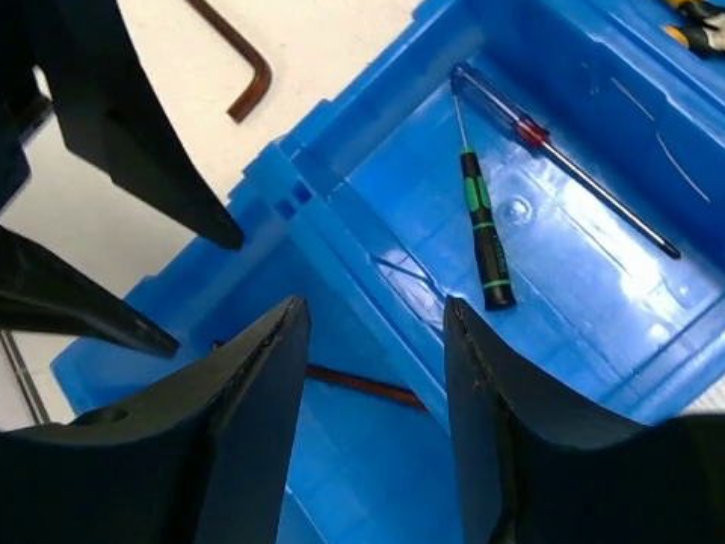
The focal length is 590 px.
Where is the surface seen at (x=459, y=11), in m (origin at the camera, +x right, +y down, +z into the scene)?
(0.056, -0.150, 0.330)

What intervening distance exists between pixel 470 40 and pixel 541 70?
5.4 centimetres

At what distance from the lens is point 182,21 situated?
0.458m

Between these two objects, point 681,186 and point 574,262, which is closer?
point 681,186

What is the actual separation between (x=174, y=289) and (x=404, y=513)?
19.1cm

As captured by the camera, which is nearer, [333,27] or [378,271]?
[378,271]

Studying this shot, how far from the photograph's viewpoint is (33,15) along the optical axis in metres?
0.167

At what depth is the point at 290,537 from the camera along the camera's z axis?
342 mm

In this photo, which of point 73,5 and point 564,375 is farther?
point 564,375

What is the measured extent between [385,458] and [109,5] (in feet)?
0.903

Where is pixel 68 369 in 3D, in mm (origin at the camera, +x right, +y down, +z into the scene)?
(-148, 49, 309)

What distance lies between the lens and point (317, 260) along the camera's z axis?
0.875 feet

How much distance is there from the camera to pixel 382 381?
0.361 meters

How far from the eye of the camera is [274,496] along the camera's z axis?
11.5 centimetres

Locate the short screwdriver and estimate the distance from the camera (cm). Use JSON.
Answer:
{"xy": [479, 222], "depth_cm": 33.9}

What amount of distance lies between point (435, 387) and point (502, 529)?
0.168 m

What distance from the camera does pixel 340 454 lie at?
36.5 centimetres

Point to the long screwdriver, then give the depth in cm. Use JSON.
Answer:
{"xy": [529, 135], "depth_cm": 33.7}

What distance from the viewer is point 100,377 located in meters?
0.318
